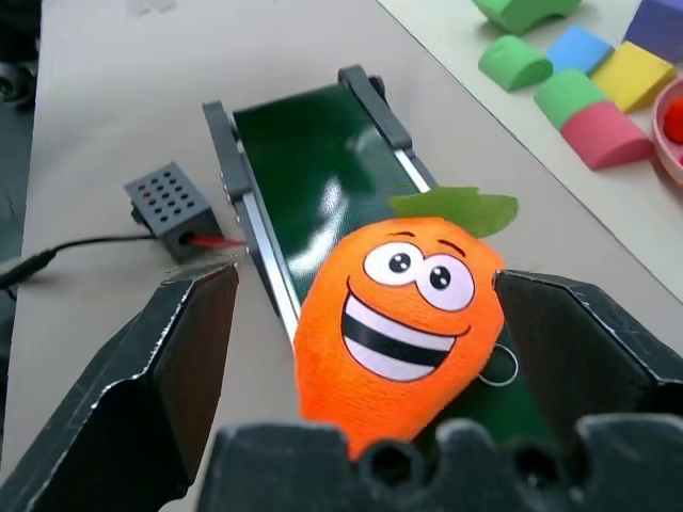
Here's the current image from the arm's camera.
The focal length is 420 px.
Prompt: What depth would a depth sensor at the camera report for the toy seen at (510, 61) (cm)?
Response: 36.7 centimetres

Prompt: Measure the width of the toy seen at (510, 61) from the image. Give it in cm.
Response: 5.4 centimetres

